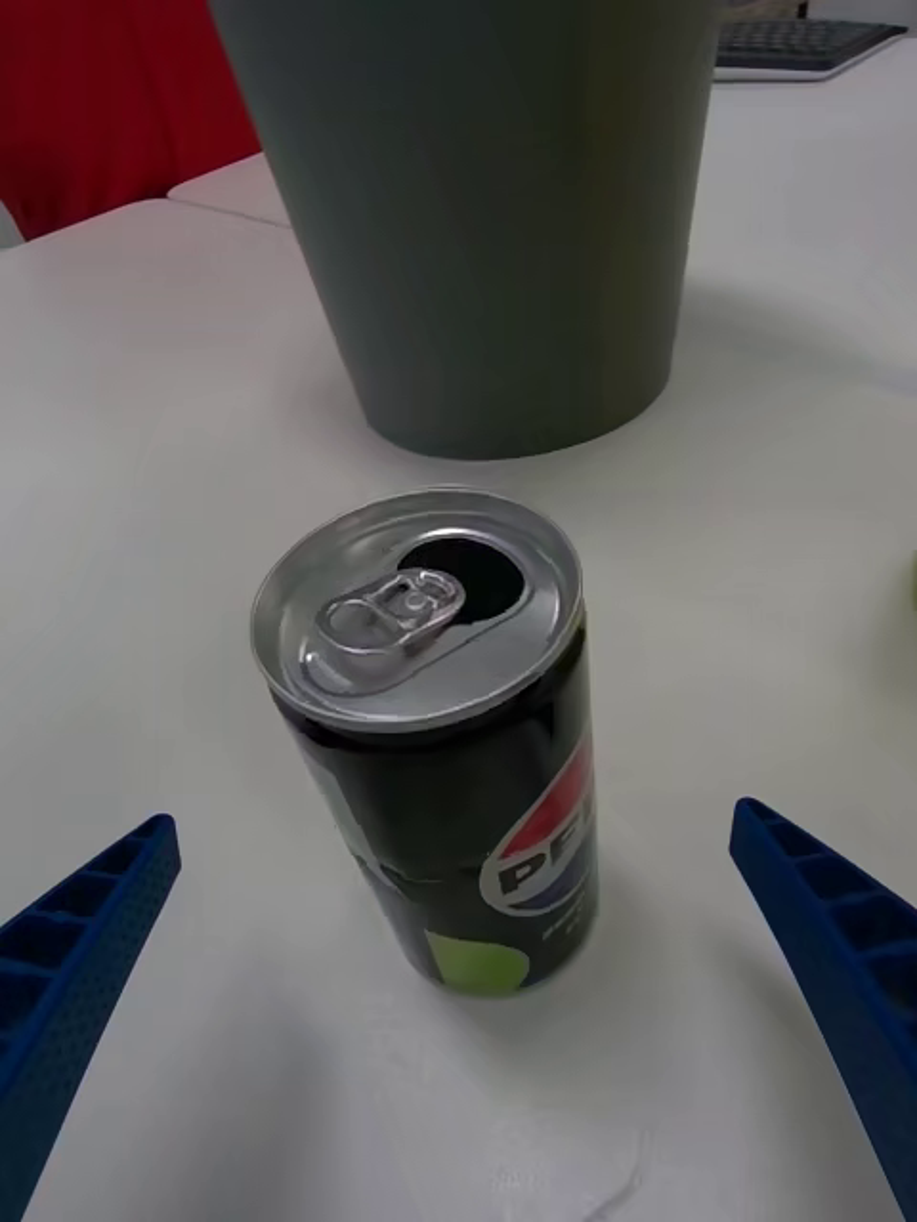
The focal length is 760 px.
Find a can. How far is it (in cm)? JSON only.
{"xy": [428, 745], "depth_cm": 10.2}
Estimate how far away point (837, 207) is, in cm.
46.5
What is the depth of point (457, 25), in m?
0.211
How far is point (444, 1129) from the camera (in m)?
0.149
